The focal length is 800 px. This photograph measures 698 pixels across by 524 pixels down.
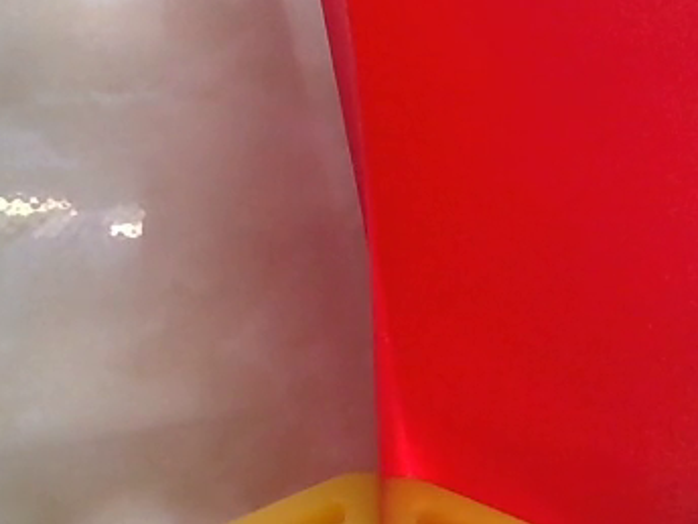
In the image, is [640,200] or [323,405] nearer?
[640,200]

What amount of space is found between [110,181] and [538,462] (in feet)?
0.207

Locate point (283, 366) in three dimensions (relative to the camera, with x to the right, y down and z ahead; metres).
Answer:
(-0.009, 0.015, 0.115)

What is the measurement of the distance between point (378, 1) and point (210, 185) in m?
0.039

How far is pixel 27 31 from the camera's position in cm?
9.4

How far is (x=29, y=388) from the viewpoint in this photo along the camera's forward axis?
3.84 inches

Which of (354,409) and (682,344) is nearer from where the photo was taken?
(682,344)

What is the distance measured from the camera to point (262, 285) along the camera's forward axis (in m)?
0.113

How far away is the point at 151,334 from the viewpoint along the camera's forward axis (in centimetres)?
10.5

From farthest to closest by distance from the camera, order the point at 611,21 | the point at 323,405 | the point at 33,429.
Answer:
the point at 323,405 → the point at 33,429 → the point at 611,21

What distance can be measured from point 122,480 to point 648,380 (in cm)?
6.6

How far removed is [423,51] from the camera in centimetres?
8.0

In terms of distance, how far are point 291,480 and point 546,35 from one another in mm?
73

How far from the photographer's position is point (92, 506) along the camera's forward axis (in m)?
0.103

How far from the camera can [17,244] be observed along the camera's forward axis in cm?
9.5

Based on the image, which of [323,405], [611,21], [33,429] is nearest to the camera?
[611,21]

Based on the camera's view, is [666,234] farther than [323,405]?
No

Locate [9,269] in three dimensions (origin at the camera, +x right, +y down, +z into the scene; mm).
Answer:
(-40, 1, 95)

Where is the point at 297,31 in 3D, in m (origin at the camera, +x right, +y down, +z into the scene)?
(-0.007, -0.033, 0.112)

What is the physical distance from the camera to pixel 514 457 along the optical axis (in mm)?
97

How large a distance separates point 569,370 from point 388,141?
3.4 cm

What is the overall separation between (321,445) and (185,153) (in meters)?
0.047

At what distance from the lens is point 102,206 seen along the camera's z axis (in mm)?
100
